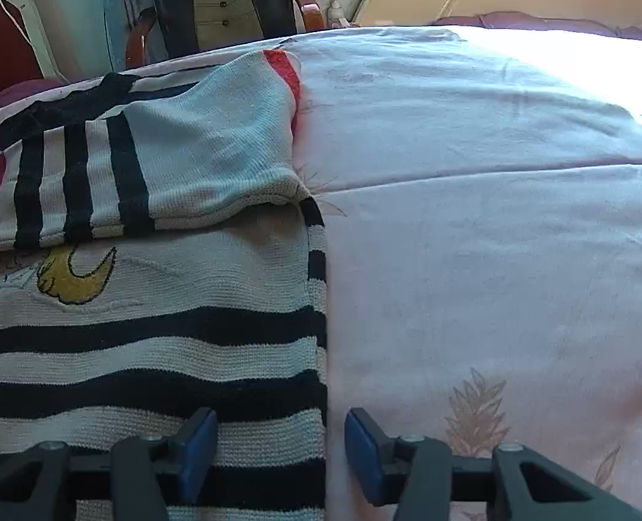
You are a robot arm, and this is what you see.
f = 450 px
Can you tell how far the sweater near x=82, y=351 is from the camera?

about 18.9 cm

What is the distance between the camera and the folded sleeve near x=174, y=163?

about 28.3 cm

Let me know how far beyond the pale pink floral bedspread near x=538, y=266 the spot at x=28, y=46 sits along the viewing direction.

about 108.4 cm

Compared with the spot at x=283, y=250, is the spot at x=392, y=172 farther from the camera?

yes

Measure the folded sleeve near x=174, y=163 to the sweater near x=82, y=351, straight line.

about 14.3 cm

Say the depth of the spot at x=395, y=459.

about 9.9 cm

Say whether the spot at x=355, y=361 is located less than 40 cm from the camera that shot this.

yes

What is the depth value of the spot at x=180, y=304?

about 20.4 cm

